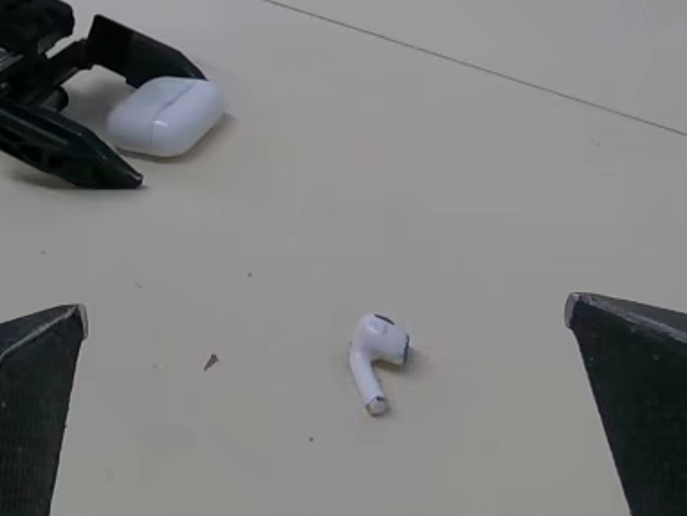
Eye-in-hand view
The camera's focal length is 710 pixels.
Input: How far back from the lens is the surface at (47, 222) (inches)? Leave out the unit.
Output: 10.6
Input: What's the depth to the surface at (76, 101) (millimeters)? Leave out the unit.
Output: 350
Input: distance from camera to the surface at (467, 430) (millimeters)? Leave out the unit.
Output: 194
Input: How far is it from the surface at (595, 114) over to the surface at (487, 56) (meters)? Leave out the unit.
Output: 0.078
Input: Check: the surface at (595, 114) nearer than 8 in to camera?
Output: No
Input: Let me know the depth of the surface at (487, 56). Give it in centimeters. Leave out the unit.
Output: 37.6
